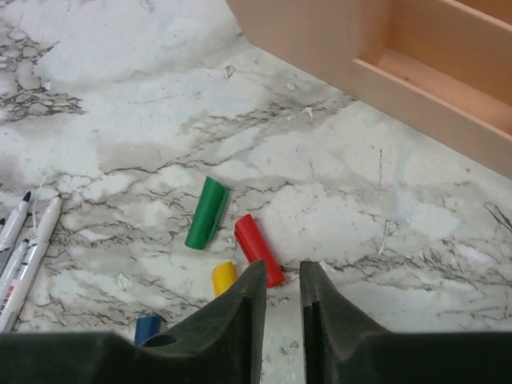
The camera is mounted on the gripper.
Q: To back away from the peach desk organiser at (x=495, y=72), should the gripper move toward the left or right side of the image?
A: left
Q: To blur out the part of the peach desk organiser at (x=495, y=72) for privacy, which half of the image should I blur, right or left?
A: right
